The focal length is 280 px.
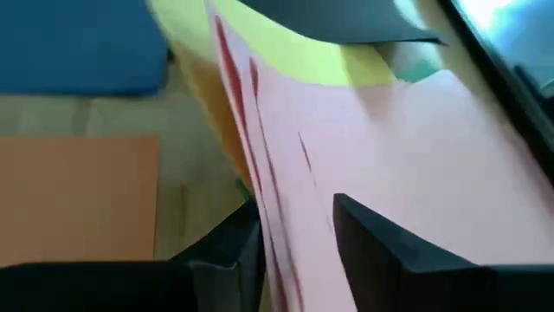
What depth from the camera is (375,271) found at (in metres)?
0.072

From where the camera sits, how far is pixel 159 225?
0.192m

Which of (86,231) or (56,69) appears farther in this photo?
(56,69)

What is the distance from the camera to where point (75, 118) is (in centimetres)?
21.5

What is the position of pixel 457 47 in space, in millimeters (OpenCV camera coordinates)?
(258, -158, 399)

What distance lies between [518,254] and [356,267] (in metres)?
0.263

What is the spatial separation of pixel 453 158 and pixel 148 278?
0.325 meters

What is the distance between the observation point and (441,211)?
10.02 inches

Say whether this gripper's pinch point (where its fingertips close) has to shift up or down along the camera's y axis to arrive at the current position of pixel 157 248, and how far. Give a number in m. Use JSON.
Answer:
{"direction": "down", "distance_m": 0.042}

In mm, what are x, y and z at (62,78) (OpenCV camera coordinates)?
(-178, -65, 229)

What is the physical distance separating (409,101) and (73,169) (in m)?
0.323

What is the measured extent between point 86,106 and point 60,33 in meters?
0.087

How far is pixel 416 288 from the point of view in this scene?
0.182 feet

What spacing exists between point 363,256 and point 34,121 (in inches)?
9.76

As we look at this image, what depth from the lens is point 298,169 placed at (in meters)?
0.233

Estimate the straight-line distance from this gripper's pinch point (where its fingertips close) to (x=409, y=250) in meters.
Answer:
0.051

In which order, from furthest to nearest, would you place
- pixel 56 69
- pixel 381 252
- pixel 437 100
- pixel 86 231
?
1. pixel 437 100
2. pixel 56 69
3. pixel 86 231
4. pixel 381 252

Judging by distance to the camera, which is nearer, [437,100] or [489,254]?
[489,254]

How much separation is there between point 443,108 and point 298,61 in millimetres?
179

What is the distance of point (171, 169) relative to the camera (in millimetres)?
213

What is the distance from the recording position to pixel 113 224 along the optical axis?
18.5 centimetres

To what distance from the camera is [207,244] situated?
6.3 centimetres

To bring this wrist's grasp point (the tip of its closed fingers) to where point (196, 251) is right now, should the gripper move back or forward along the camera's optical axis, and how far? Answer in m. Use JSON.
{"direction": "back", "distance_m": 0.049}

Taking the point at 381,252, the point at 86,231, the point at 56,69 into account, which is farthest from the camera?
the point at 56,69

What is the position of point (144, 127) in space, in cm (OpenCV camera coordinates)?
(-10.7, -2.3, 22.5)

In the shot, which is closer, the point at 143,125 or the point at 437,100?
the point at 143,125

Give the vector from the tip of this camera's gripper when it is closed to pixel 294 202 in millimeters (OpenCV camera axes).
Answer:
(2, 17, 108)
